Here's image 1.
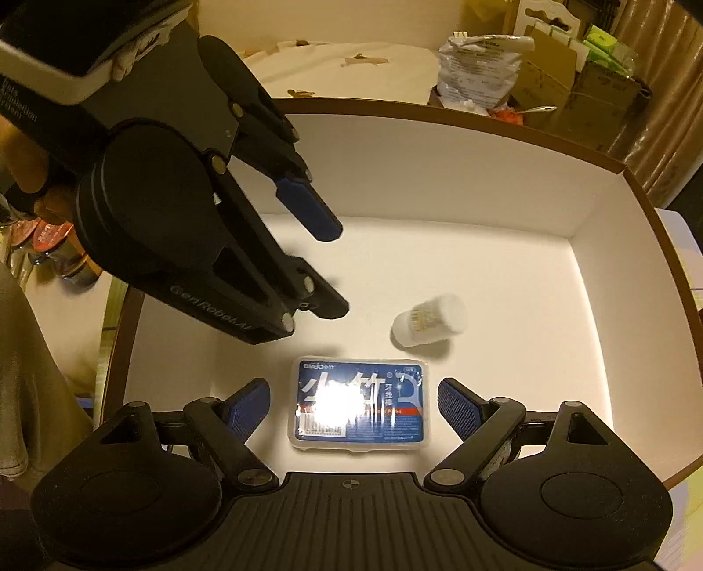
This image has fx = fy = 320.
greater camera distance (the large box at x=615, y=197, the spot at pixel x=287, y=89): The spot at pixel x=287, y=89
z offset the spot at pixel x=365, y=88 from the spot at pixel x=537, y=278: 61.7 cm
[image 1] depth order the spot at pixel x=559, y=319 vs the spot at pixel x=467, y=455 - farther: The spot at pixel x=559, y=319
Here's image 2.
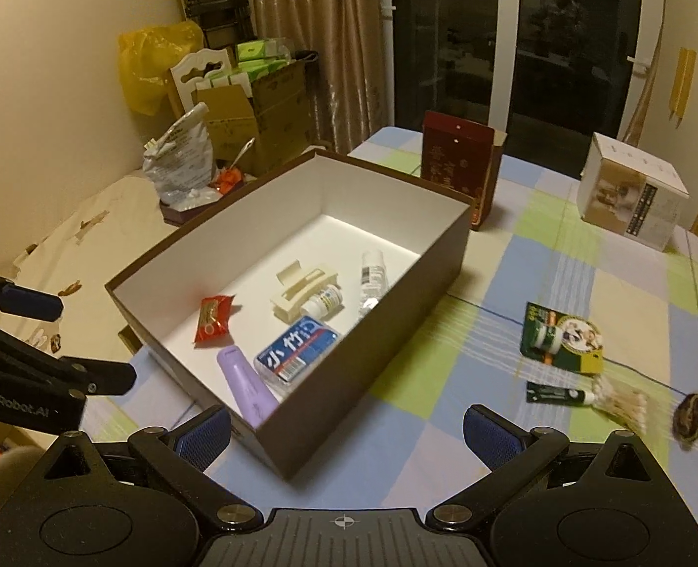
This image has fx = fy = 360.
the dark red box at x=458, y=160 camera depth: 47.8 cm
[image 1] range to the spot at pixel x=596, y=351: 18.7 cm
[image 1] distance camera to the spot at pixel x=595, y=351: 18.6 cm
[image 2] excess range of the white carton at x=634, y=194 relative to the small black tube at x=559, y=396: 14.3 cm
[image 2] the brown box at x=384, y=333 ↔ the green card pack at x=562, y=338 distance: 24.0 cm
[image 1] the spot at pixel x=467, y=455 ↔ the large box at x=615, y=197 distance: 22.4 cm
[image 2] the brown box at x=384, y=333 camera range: 32.3 cm
